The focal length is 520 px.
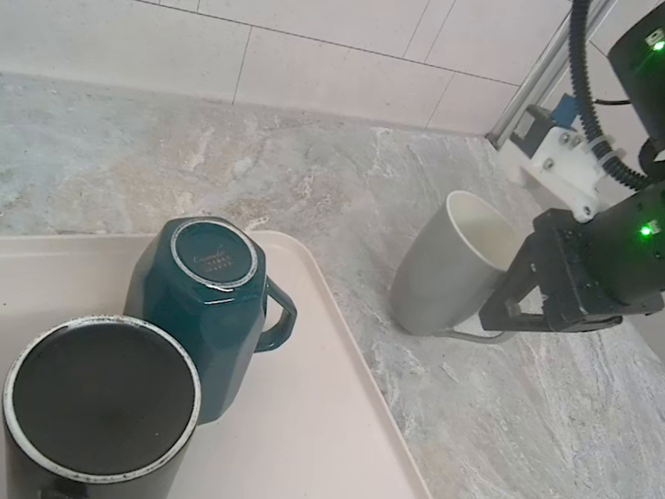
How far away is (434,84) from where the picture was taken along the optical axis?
0.73 metres

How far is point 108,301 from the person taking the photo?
36.8 centimetres

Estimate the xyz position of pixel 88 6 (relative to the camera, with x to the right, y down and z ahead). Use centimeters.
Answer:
(-22.3, -20.6, 51.4)

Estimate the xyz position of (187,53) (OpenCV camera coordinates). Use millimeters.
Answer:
(-150, -188, 575)

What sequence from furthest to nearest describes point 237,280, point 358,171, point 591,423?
1. point 358,171
2. point 591,423
3. point 237,280

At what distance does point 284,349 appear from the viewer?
0.40 m

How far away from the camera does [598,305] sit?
0.32 metres

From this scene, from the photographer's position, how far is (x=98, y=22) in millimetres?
525

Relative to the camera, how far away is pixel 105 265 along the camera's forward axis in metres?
0.39

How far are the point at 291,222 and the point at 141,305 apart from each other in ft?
0.78

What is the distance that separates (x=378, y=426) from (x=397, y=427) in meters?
0.01

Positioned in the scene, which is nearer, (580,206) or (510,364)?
(580,206)

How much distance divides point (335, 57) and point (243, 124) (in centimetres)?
15.0

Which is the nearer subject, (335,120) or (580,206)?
(580,206)

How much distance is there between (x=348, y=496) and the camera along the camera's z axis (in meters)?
0.34

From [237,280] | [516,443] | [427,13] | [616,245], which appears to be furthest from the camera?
[427,13]

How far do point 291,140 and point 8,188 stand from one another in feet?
0.92

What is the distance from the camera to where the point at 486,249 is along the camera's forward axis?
45.8 cm

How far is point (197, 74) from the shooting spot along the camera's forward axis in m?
0.59

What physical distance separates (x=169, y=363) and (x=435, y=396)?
0.25 metres

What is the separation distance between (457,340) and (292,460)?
20.8 cm

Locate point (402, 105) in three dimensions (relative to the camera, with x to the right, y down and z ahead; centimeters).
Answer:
(9.7, -18.1, 73.7)

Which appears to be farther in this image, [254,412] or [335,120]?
[335,120]
